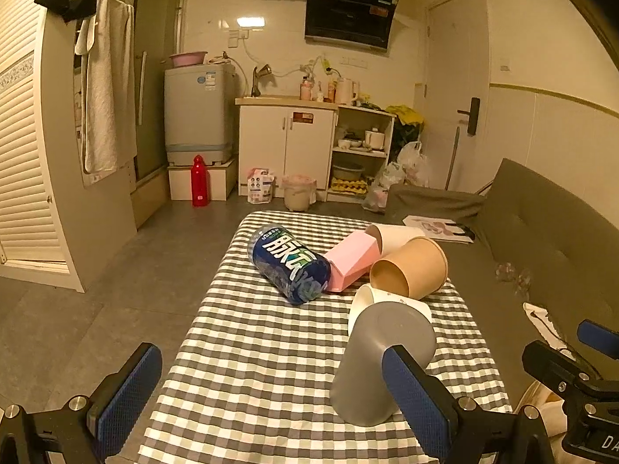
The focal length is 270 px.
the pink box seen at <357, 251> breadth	5.7cm
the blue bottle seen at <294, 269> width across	6.4cm
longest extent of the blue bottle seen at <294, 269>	12.1cm
